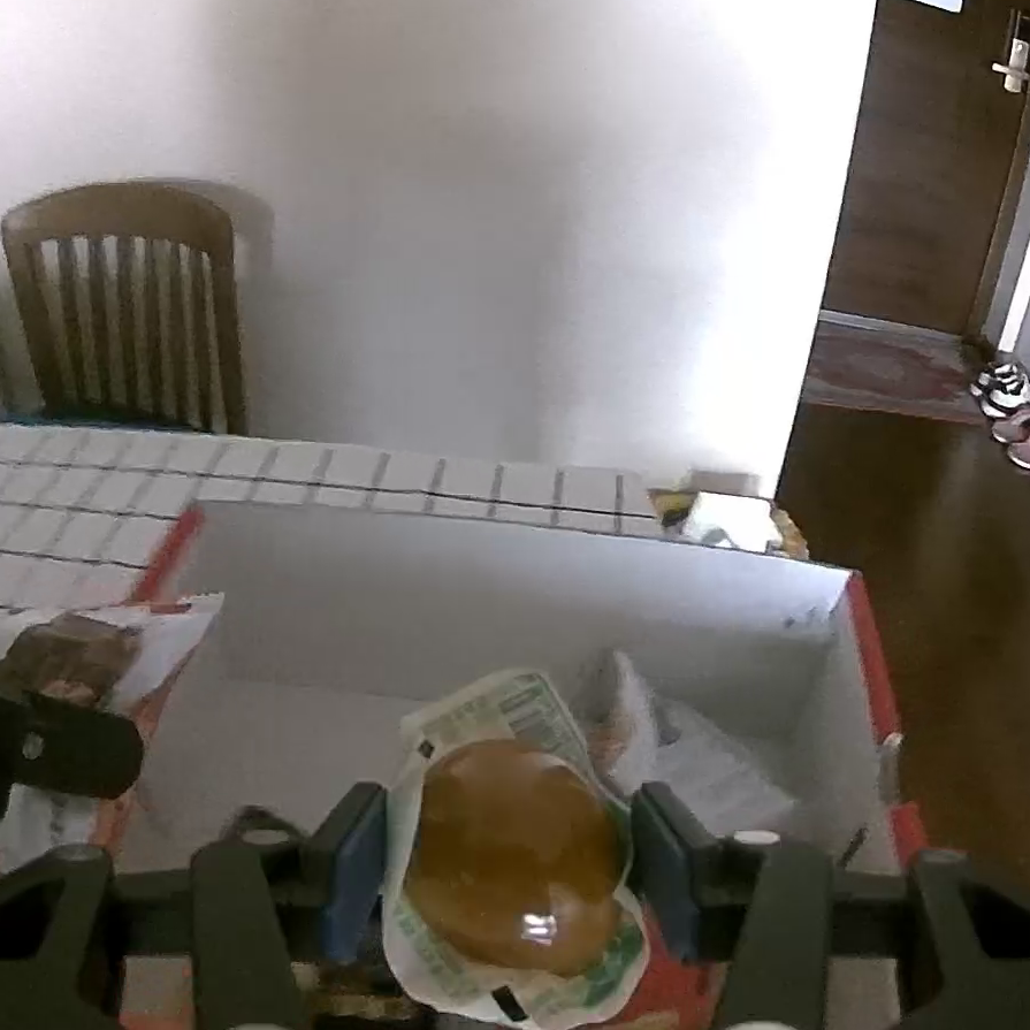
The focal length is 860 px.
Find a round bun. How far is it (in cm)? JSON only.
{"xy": [516, 859], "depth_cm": 11.9}
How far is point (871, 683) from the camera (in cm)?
28.4
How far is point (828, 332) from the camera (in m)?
2.508
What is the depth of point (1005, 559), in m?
1.762
